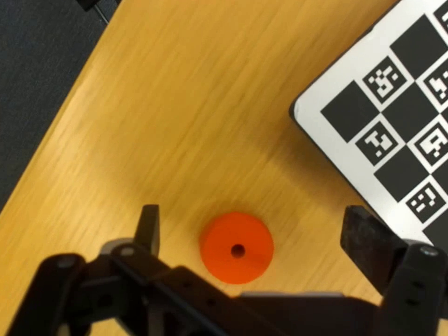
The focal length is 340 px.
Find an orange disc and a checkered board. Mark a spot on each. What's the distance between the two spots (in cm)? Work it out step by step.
Orange disc: at (236, 241), depth ≈ 17.1 cm
Checkered board: at (388, 112), depth ≈ 15.5 cm
Difference in the image plane ≈ 9.1 cm
Depth difference = 17.1 − 15.5 = 1.6 cm
Distance = √(difference in the image plane² + depth difference²) = √(9.1² + 1.6²) = 9.2 cm
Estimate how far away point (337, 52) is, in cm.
17.0
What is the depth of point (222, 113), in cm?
17.3
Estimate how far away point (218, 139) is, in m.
0.17
